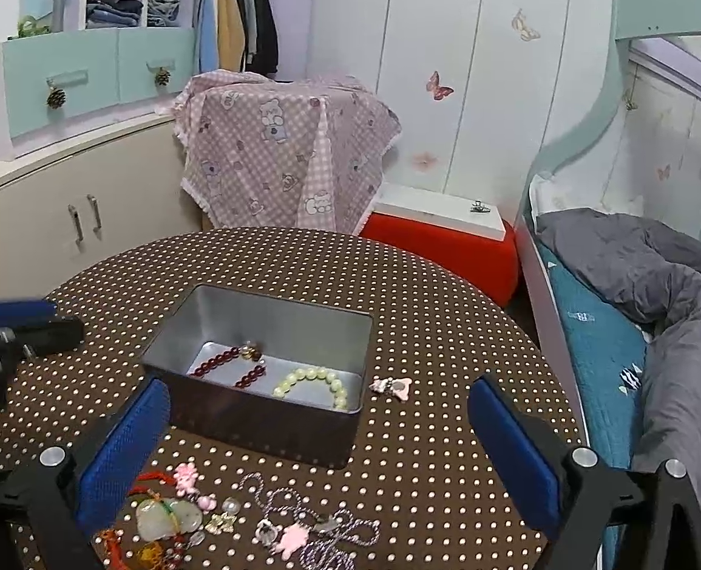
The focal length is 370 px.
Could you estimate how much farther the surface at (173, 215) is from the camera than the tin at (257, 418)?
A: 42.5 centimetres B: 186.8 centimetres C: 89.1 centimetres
C: 89.1 centimetres
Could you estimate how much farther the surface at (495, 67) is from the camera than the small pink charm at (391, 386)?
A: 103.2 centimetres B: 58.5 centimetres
A: 103.2 centimetres
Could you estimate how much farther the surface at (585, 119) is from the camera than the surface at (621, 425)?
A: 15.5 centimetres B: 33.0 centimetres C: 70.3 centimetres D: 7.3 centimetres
C: 70.3 centimetres
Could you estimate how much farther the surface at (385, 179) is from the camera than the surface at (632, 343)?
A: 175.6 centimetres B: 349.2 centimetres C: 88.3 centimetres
C: 88.3 centimetres
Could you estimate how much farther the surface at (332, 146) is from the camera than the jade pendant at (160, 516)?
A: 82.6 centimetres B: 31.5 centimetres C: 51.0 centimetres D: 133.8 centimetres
A: 82.6 centimetres
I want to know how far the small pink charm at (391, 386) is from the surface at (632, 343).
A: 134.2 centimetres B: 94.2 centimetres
B: 94.2 centimetres
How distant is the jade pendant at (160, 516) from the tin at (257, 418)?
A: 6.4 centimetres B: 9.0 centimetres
B: 9.0 centimetres
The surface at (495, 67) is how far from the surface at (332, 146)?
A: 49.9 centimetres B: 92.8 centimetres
B: 92.8 centimetres
